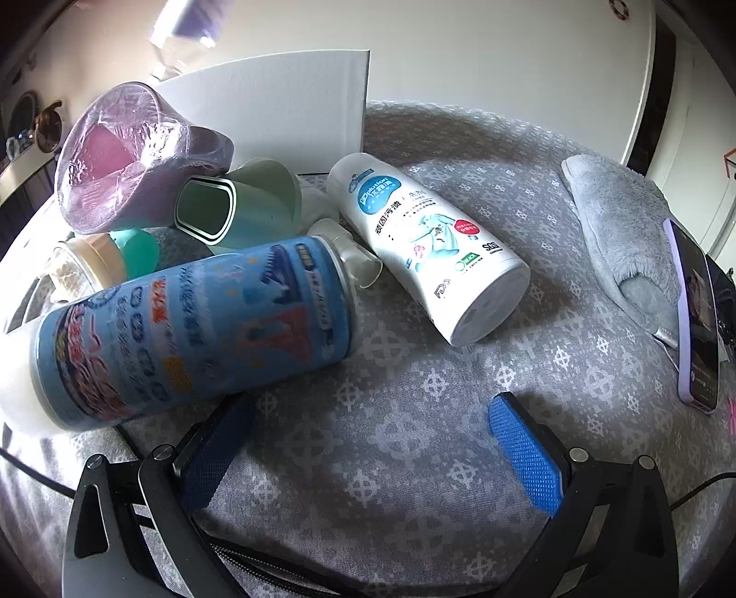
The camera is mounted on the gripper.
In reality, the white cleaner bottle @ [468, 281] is 4.0 cm wide.
